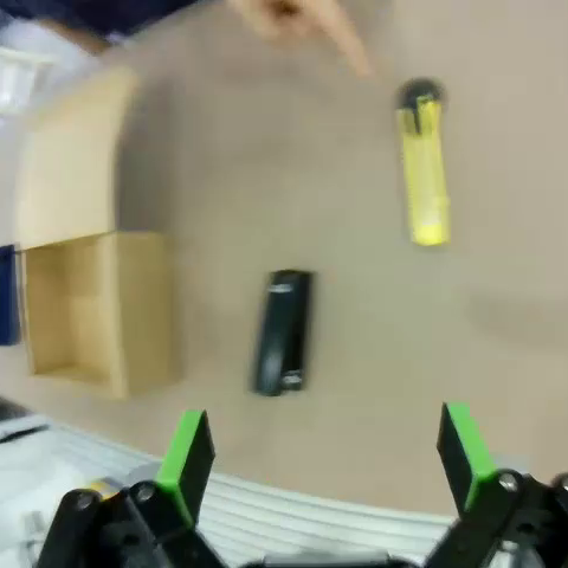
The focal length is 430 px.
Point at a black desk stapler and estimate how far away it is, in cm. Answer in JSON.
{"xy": [279, 357], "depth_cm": 37.9}
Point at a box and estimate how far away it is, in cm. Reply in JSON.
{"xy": [109, 284], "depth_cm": 41.3}
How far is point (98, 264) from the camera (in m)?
0.55
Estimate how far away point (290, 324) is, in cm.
38.6
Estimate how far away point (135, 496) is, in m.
0.09
